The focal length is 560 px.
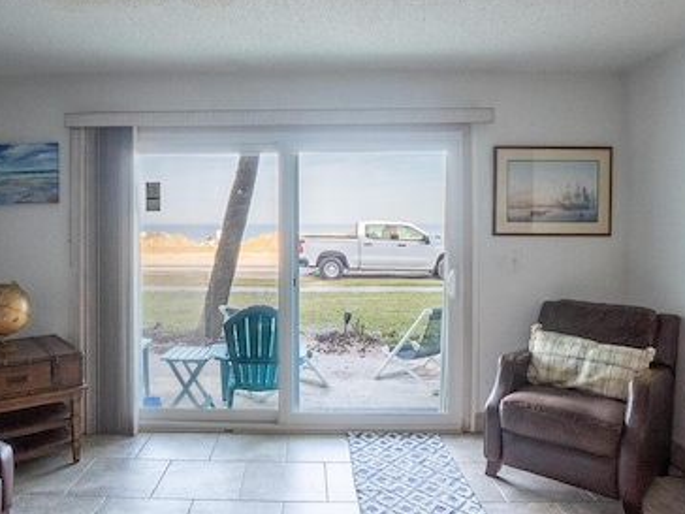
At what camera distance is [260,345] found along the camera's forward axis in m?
3.87

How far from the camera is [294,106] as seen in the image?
12.1 ft

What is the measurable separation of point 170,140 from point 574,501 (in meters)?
3.17

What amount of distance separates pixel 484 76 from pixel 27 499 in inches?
144

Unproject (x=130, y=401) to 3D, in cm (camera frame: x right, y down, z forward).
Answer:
(-144, 97, 372)

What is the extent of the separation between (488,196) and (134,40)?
2.42 m

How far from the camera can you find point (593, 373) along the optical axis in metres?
3.19

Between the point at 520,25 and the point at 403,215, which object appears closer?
the point at 520,25

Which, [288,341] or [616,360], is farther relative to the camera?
[288,341]

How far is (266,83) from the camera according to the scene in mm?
3669

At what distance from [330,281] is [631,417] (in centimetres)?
189

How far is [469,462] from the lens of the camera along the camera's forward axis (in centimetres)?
347

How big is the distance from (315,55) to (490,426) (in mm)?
2343

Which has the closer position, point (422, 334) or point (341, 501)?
point (341, 501)

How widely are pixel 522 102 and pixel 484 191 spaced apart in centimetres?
64

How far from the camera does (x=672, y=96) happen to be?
3.41 metres

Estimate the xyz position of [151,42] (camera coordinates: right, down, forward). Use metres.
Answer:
(-1.06, -1.19, 2.96)

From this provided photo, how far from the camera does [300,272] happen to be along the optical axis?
12.7 feet

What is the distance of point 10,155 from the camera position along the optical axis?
3.59 meters

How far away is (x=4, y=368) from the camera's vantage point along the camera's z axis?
2.93 metres

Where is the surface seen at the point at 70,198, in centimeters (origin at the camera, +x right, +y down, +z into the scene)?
(-185, -40, 364)
